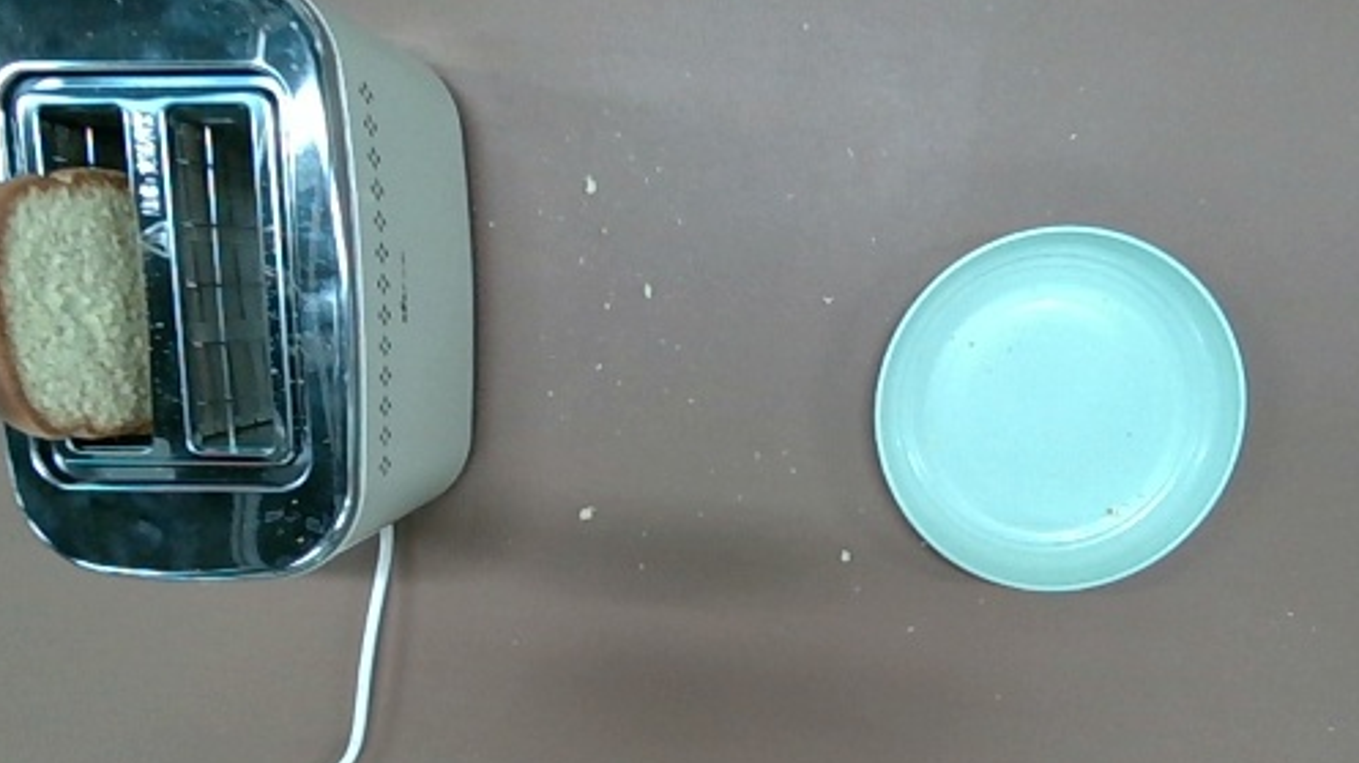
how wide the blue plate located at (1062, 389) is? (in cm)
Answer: ~19.8 cm
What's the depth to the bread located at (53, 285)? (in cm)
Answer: ~40.1 cm
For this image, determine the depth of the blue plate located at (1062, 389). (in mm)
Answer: ~580 mm
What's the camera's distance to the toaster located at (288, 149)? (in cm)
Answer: ~40.9 cm
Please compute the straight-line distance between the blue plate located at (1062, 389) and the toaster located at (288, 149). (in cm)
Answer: ~40.0 cm
